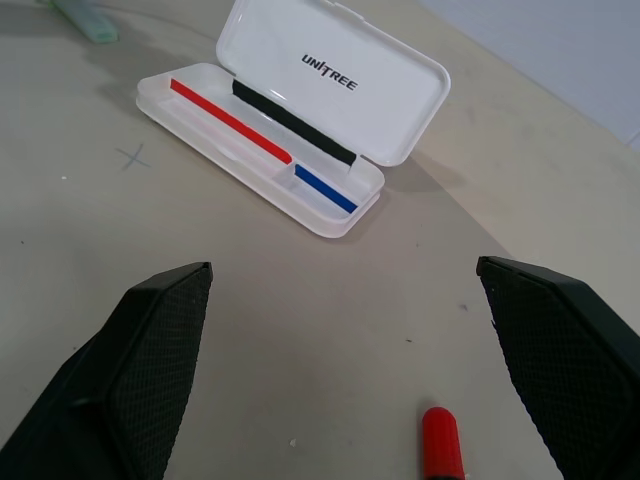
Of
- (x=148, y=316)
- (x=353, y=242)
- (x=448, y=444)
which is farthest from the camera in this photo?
(x=353, y=242)

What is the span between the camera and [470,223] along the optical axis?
383mm

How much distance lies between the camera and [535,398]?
7.7cm

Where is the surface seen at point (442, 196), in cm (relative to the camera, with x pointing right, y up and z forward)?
(12.8, 4.2, 40.0)

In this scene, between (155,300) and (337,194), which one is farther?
(337,194)

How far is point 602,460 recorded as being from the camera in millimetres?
60

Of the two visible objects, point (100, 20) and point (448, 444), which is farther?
point (100, 20)

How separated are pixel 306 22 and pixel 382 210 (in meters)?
0.172

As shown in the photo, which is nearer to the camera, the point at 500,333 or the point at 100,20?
the point at 500,333

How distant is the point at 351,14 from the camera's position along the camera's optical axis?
0.318 meters

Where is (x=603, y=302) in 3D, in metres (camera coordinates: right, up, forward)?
(0.051, -0.011, 0.069)

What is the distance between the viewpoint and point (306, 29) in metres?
0.333

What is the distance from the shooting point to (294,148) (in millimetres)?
354

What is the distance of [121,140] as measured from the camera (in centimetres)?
31.3

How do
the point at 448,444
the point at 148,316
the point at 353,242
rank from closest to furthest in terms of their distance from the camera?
the point at 148,316, the point at 448,444, the point at 353,242

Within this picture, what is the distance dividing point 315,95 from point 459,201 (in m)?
0.181

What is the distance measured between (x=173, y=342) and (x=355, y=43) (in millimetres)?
313

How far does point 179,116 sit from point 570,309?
0.327m

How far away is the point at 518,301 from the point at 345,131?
0.922 feet

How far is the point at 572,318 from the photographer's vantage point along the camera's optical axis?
0.067 m

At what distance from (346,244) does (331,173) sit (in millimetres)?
71

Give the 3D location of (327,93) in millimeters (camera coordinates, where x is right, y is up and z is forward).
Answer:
(11, 125, 341)

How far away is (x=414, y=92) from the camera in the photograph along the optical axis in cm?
32.3
